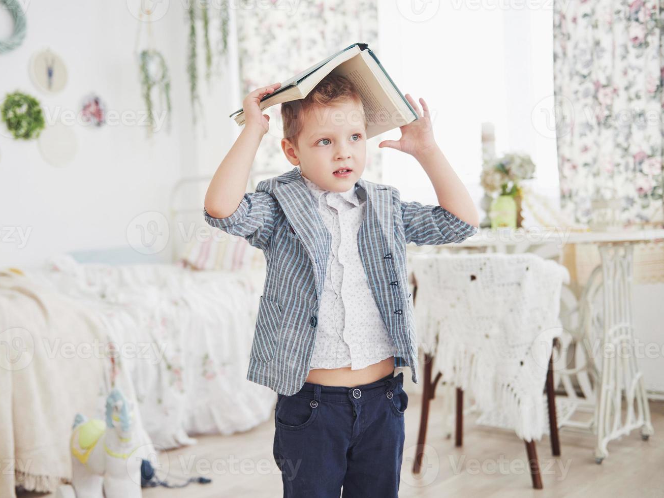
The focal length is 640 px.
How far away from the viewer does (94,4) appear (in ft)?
12.3

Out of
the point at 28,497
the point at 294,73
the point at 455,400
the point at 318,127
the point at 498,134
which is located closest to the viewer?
the point at 318,127

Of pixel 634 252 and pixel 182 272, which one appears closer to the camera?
pixel 634 252

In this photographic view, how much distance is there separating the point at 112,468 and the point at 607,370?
164 cm

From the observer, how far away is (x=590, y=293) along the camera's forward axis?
2750mm

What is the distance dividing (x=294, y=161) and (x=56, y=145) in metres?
2.85

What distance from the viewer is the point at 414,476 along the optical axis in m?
2.08

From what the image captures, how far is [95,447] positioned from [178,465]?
56cm

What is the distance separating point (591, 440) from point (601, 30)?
162 cm

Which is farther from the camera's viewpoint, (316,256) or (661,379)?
(661,379)

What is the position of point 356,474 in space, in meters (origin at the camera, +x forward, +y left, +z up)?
(1.06, -0.04, -0.37)

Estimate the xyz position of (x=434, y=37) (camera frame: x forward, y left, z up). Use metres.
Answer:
(3.26, -0.52, 1.07)

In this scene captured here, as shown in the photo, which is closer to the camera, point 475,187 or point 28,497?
point 28,497

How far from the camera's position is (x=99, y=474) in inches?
69.9

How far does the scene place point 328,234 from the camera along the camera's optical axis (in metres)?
1.06

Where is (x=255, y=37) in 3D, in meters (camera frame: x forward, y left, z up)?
(3.80, 0.46, 1.26)

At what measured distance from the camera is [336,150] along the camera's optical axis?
3.33ft

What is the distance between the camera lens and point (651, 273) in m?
2.58

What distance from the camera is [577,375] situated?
2.84 metres

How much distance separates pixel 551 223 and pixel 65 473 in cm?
201

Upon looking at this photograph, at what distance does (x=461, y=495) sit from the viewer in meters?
1.90

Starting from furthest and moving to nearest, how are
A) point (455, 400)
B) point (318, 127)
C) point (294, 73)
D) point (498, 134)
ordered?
point (294, 73), point (498, 134), point (455, 400), point (318, 127)

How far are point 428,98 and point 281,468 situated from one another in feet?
8.49
